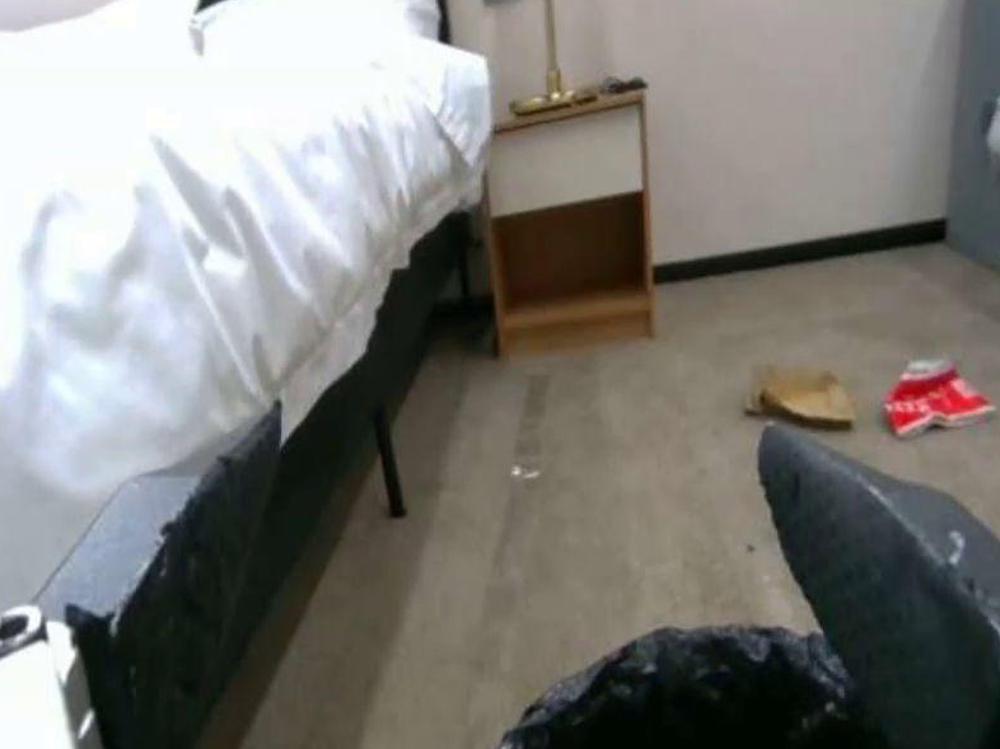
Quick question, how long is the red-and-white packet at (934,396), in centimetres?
14.9
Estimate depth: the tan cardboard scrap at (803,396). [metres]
1.092
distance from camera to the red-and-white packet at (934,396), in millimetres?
1032
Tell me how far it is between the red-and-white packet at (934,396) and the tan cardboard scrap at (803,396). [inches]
7.9
